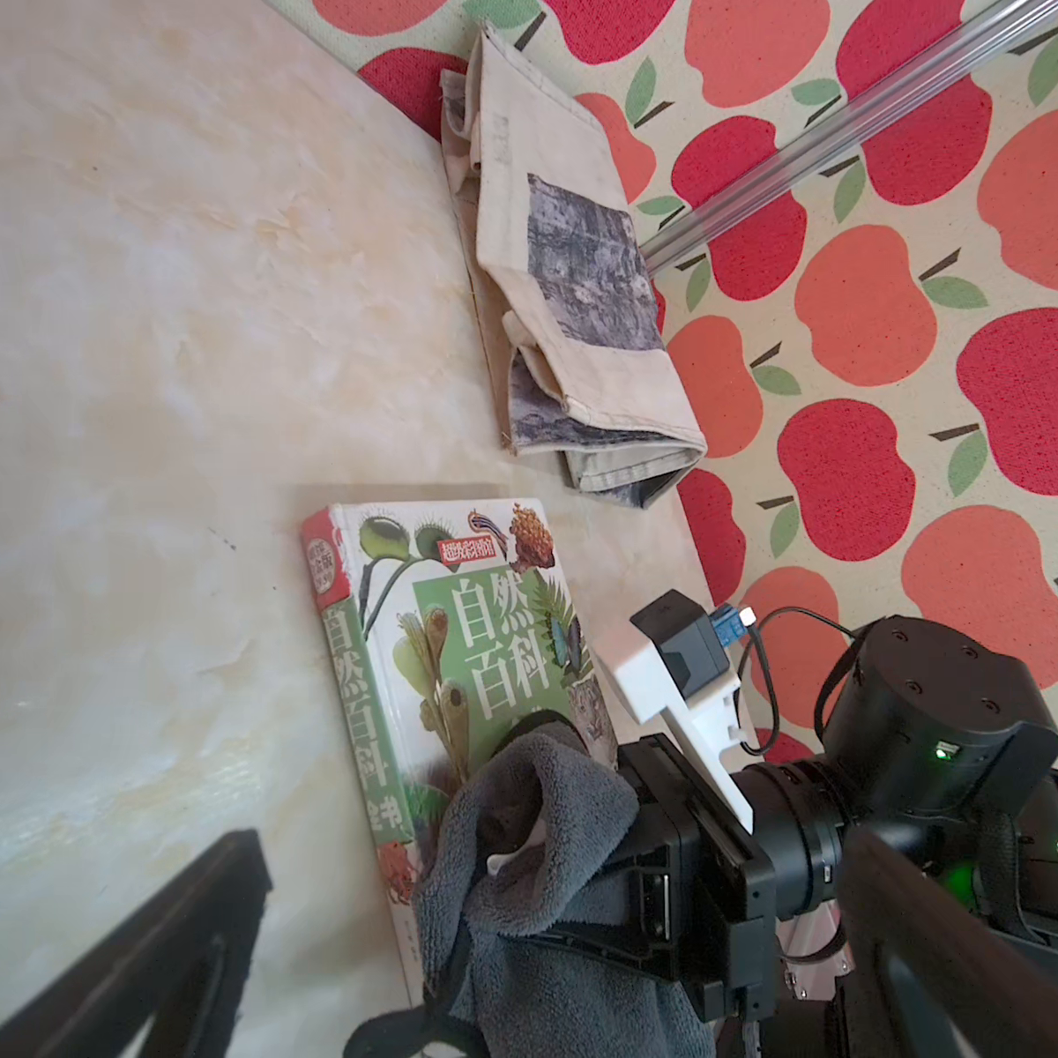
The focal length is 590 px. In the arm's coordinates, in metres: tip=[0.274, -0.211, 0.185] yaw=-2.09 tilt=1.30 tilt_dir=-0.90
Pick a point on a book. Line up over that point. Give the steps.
Book: at (458, 651)
Spot straight below the gripper: (96, 916)
Offset right in the picture ~ 0.111 m
Offset up in the picture ~ 0.113 m
Picture right, in the arm's axes = (cos(yaw), sin(yaw)) = (cos(-2.09), sin(-2.09)) = (-0.496, -0.868)
Picture up, in the arm's axes = (-sin(yaw), cos(yaw)) = (0.868, -0.496)
Move = offset right * picture right + offset up * picture up = 0.111 * (-0.496, -0.868) + 0.113 * (0.868, -0.496) = (0.043, -0.152) m
Target = tip + move = (0.274, -0.211) + (0.043, -0.152) = (0.317, -0.363) m
Length of the move = sqrt(0.043**2 + (-0.152)**2) = 0.158 m
Already lined up (within 0.02 m)? 0.158 >= 0.02, so no
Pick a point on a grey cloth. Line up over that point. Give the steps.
Grey cloth: at (547, 1001)
Spot straight below the gripper: (96, 916)
Offset right in the picture ~ 0.135 m
Offset up in the picture ~ -0.021 m
Picture right, in the arm's axes = (cos(yaw), sin(yaw)) = (cos(-2.09), sin(-2.09)) = (-0.496, -0.868)
Picture up, in the arm's axes = (-sin(yaw), cos(yaw)) = (0.868, -0.496)
Move = offset right * picture right + offset up * picture up = 0.135 * (-0.496, -0.868) + (-0.021) * (0.868, -0.496) = (-0.085, -0.107) m
Target = tip + move = (0.274, -0.211) + (-0.085, -0.107) = (0.189, -0.318) m
Length of the move = sqrt((-0.085)**2 + (-0.107)**2) = 0.137 m
Already lined up (within 0.02 m)? 0.137 >= 0.02, so no
